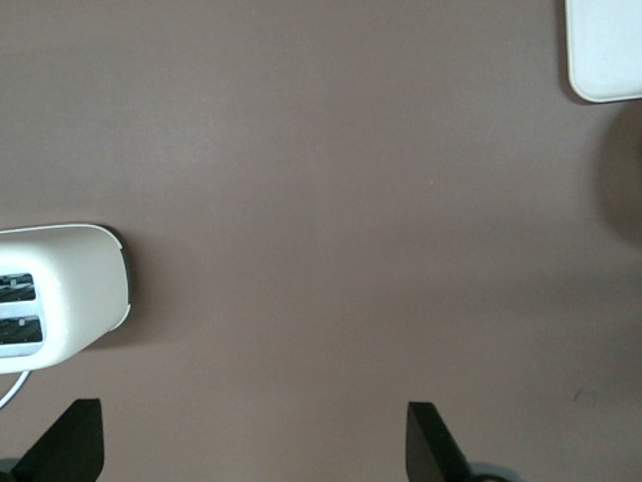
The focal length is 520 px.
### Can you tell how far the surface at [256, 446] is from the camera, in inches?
~25.8 in

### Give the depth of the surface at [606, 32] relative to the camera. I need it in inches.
~23.2 in

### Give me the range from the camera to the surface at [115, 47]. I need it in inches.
~23.4 in

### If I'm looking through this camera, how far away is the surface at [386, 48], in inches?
~23.4 in

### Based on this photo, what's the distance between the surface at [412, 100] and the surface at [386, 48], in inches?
~2.6 in

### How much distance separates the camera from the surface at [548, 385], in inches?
~25.3 in

